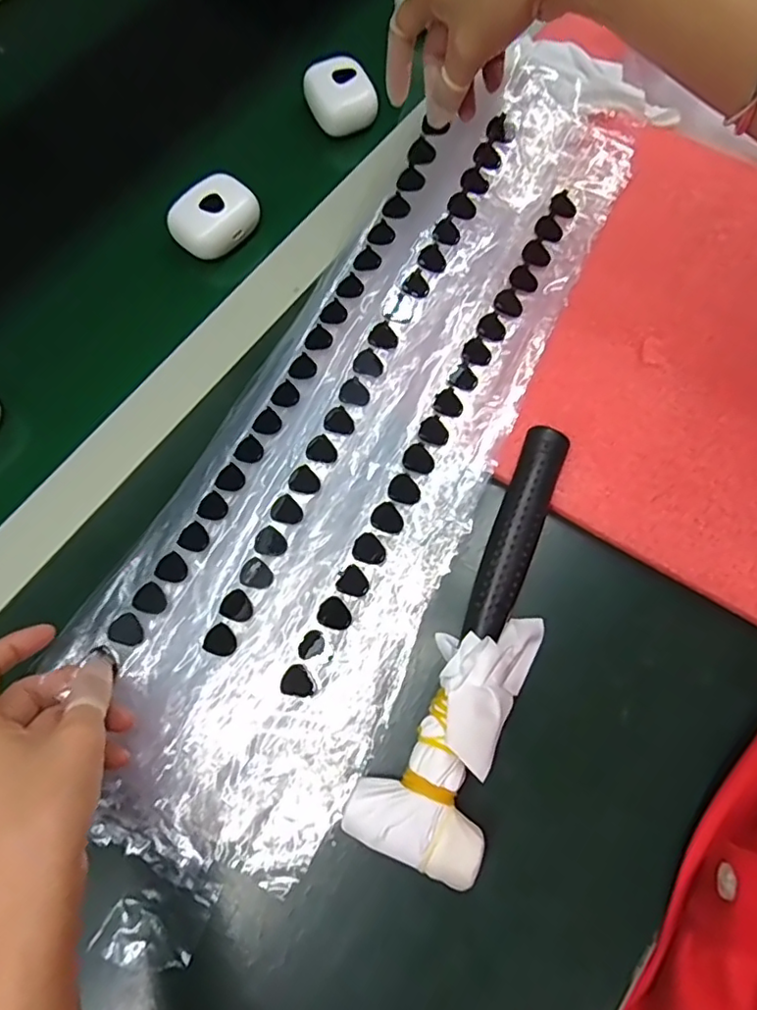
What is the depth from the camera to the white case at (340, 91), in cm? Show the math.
Edge pixels: (324, 59), (357, 132)
Real size across the view: about 5.8 cm
Size in pixels = sqrt((357 - 324)^2 + (132 - 59)^2) = 80 px
Focal length: about 580 px
Distance from the camera = focal length * real size / size in pixels = 580 * 5.8 / 80 = 42.0 cm
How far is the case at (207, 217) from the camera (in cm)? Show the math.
Edge pixels: (180, 246), (248, 187)
Real size across the view: about 6.1 cm
Size in pixels = sqrt((248 - 180)^2 + (246 - 187)^2) = 90 px
Distance from the camera = focal length * real size / size in pixels = 580 * 6.1 / 90 = 39.3 cm
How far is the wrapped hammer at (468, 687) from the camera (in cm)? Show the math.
Edge pixels: (568, 439), (366, 848)
Real size across the view: about 22.2 cm
Size in pixels = sqrt((568 - 366)^2 + (848 - 439)^2) = 456 px
Distance from the camera = focal length * real size / size in pixels = 580 * 22.2 / 456 = 28.2 cm
